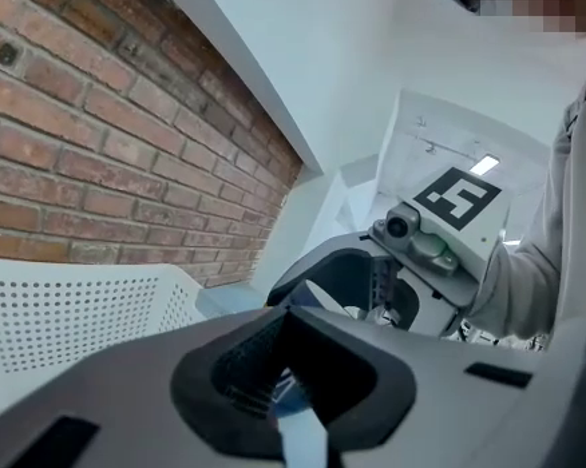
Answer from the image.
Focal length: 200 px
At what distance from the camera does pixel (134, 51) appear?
In this image, the depth of pixel (134, 51) is roughly 0.221 m.
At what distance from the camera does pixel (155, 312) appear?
In this image, the depth of pixel (155, 312) is roughly 0.365 m.
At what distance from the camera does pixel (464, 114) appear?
In this image, the depth of pixel (464, 114) is roughly 0.897 m.
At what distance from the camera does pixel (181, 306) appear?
In this image, the depth of pixel (181, 306) is roughly 0.354 m.
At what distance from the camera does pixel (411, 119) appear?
In this image, the depth of pixel (411, 119) is roughly 2.415 m.
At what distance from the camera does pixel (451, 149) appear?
In this image, the depth of pixel (451, 149) is roughly 2.595 m.
